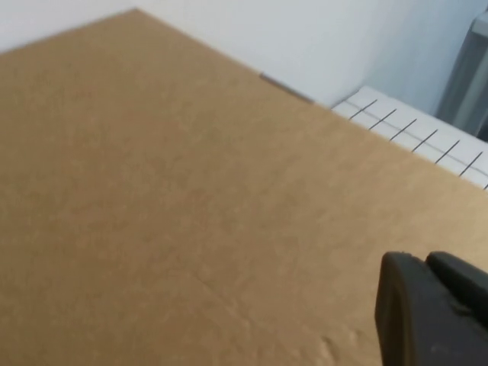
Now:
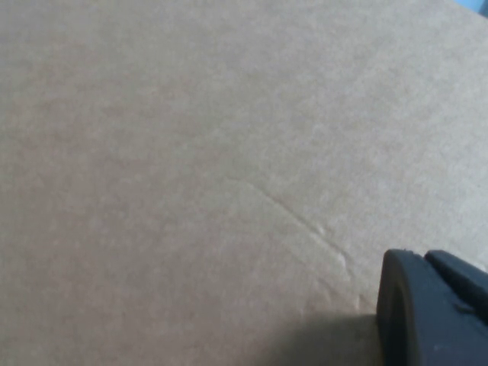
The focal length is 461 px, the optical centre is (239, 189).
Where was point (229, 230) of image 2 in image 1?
[171, 307]
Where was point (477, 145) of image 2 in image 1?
[352, 235]
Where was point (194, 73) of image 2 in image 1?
[155, 192]
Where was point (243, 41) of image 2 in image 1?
[192, 165]
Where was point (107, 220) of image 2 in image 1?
[90, 304]
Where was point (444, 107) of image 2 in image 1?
[332, 207]
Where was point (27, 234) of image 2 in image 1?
[38, 316]
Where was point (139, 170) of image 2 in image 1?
[113, 267]
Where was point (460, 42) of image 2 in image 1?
[352, 154]
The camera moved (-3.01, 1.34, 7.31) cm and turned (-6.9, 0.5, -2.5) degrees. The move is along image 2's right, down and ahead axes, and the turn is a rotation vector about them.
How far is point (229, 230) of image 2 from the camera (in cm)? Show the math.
Match in image 1: (171, 307)
Lens distortion: small
With the camera's turn undone = (171, 307) rotated by (6.9, -0.5, 2.5) degrees = (165, 246)
Disparity in x = 165 − 229 = -64 px
Pixels from centre = 165 − 239 = -74 px
Depth = (focal length × move right − pixels from centre × move ahead) ÷ disparity = (461 × (-3.01) − (-74) × 7.31) ÷ (-64) = (-1387.61 − (-540.94)) ÷ (-64) = -846.67 ÷ (-64) = 13.2 cm
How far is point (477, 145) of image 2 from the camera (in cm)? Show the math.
Match in image 1: (352, 235)
Lens distortion: small
With the camera's turn undone = (352, 235) rotated by (6.9, -0.5, 2.5) degrees = (346, 184)
Disparity in x = 346 − 477 = -131 px
Pixels from centre = 346 − 239 = 107 px
Depth = (focal length × move right − pixels from centre × move ahead) ÷ disparity = (461 × (-3.01) − 107 × 7.31) ÷ (-131) = (-1387.61 − 782.17) ÷ (-131) = -2169.78 ÷ (-131) = 16.6 cm
